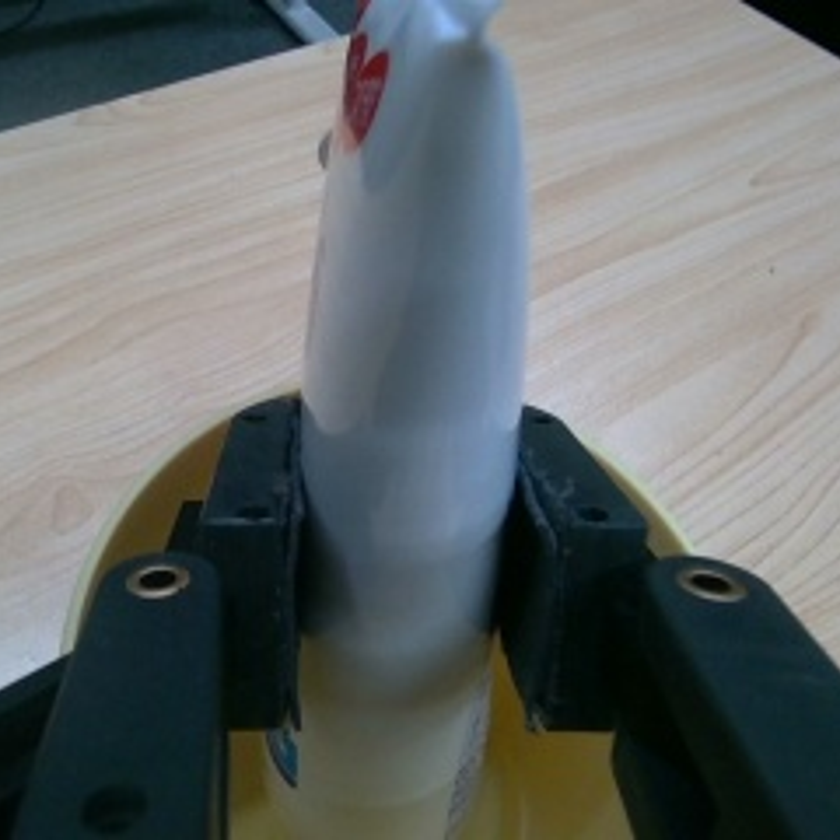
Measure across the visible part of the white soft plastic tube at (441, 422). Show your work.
True span ≈ 2.1 cm
Edge pixels: (307, 410), (516, 429)
Span in pixels = √((516 − 307)² + (429 − 410)²) = 210 px
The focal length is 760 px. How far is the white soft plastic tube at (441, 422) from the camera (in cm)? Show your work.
Distance from the camera = focal length × true span / span in pixels = 760 × 2.1 / 210 = 7.6 cm
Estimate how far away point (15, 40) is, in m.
1.509
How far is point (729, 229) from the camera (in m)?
0.298
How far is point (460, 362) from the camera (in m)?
0.070
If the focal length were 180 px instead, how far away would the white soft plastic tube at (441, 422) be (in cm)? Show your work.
Distance from the camera = focal length × true span / span in pixels = 180 × 2.1 / 210 = 1.8 cm
